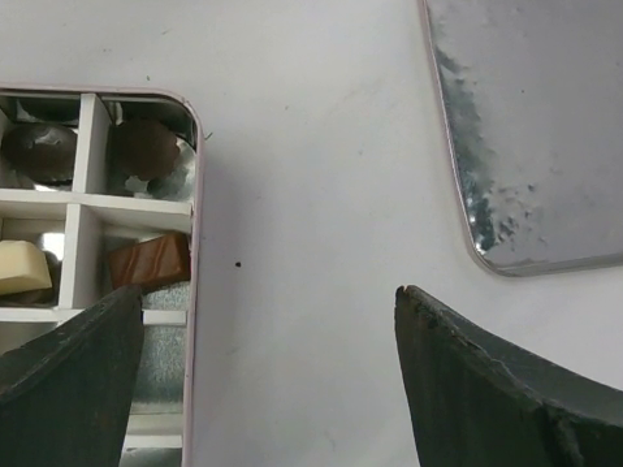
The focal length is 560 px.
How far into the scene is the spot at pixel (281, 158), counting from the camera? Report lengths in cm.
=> 28.4 centimeters, roughly.
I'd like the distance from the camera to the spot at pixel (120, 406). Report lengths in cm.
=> Looks like 12.3 centimeters.
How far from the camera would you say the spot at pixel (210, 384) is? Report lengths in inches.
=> 10.2 inches or so.
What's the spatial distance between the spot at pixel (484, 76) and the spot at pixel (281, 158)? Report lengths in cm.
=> Straight line: 12.3 centimeters.
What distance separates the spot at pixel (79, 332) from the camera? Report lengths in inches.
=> That's 4.1 inches.
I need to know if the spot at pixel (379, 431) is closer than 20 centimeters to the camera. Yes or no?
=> No
